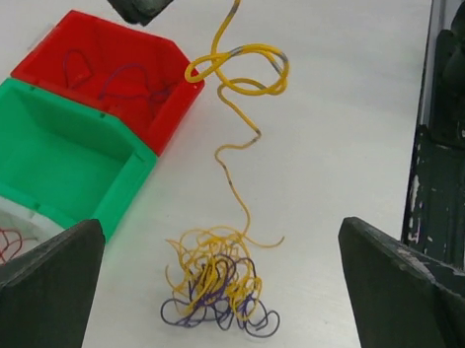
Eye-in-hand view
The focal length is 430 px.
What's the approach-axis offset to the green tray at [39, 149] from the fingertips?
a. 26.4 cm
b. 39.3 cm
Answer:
a.
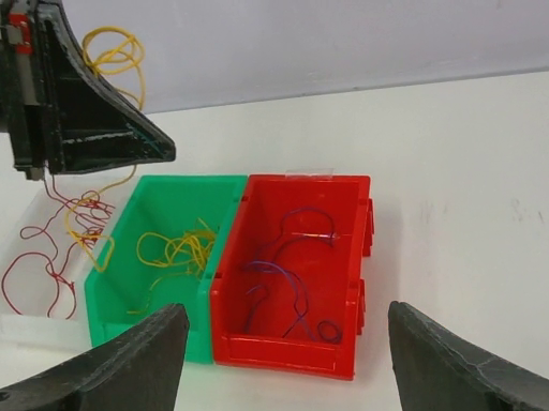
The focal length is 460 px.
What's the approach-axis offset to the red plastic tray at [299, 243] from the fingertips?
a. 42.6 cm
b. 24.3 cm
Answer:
b.
